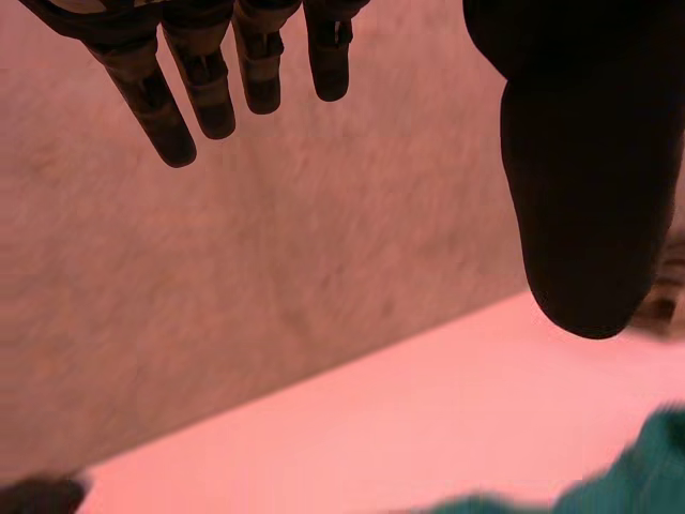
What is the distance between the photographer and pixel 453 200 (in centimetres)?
85.9

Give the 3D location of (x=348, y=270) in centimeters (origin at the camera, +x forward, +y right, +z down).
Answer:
(74.4, 0.8, 1.7)

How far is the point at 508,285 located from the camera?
93.2 centimetres

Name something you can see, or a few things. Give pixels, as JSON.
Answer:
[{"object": "green cloth", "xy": [632, 483]}]

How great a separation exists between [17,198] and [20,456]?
0.325 metres

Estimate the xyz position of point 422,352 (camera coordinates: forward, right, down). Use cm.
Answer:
(70.8, 13.2, 15.5)

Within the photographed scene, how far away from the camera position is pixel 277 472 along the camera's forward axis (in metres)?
0.437

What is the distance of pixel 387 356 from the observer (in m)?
0.730

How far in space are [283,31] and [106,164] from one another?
0.355 meters

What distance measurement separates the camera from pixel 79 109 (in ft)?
1.826

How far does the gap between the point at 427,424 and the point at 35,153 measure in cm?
58.7

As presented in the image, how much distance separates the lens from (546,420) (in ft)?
1.384

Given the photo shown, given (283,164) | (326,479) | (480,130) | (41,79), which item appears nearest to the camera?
(326,479)

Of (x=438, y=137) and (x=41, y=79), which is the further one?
(x=438, y=137)

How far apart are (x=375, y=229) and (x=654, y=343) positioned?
447 mm

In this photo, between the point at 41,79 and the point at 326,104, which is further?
the point at 326,104

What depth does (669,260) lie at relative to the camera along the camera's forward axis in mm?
554

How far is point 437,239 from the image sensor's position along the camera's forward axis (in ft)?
2.751
